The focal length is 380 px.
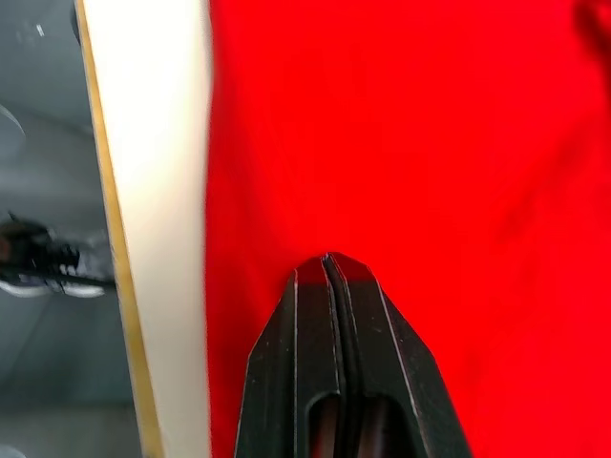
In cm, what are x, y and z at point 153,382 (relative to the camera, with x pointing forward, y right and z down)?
(9.5, -3.9, 4.0)

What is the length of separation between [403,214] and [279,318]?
0.194ft

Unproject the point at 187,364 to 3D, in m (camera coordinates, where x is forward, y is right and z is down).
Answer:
(0.096, -0.030, 0.035)

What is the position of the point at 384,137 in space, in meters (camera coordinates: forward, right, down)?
(0.121, 0.026, -0.029)

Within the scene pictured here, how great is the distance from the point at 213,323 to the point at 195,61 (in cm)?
9.6

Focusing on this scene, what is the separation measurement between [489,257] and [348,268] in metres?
0.05

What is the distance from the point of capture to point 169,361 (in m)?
0.10

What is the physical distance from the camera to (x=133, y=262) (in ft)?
0.35

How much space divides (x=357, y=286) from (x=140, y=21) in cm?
14.1

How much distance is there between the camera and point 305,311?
6.9 cm

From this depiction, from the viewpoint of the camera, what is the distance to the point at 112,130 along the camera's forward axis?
4.98 inches

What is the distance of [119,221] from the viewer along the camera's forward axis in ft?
0.37

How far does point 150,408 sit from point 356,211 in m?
0.08

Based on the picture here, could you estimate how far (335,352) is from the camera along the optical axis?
6.1 cm

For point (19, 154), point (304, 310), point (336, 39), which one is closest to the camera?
point (304, 310)

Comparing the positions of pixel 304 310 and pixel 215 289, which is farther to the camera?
pixel 215 289

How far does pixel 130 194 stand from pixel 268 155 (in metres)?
0.04

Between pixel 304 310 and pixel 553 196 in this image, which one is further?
pixel 553 196

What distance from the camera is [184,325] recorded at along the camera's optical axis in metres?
0.10

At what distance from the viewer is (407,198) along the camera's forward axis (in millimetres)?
114

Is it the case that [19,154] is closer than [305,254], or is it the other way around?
[305,254]

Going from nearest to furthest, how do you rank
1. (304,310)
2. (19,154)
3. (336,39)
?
(304,310)
(336,39)
(19,154)

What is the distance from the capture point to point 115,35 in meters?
0.14
